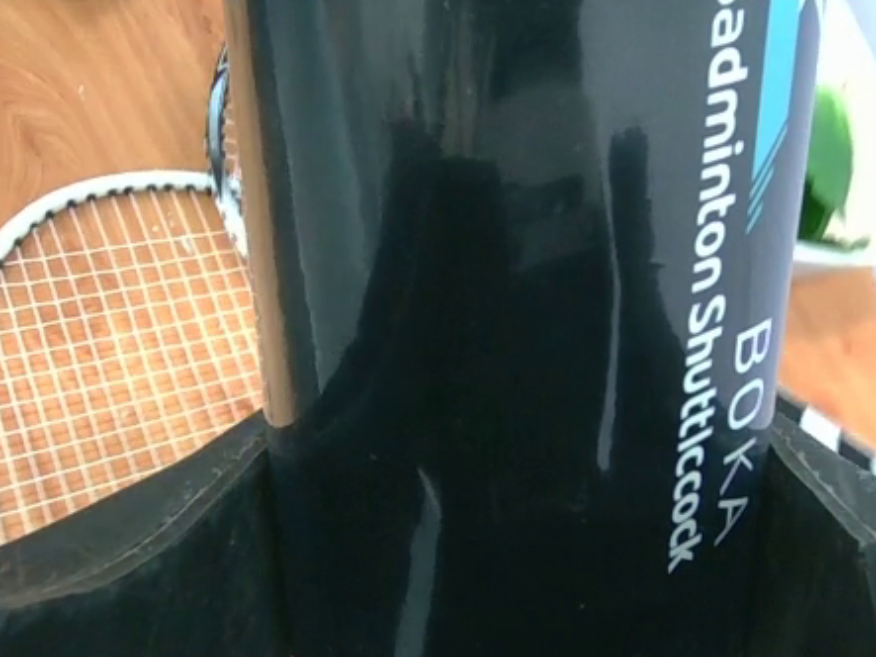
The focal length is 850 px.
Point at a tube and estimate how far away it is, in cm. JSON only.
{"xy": [526, 14], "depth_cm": 6.8}
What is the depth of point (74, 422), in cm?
30.0
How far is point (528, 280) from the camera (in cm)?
7.7
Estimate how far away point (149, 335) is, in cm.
32.8
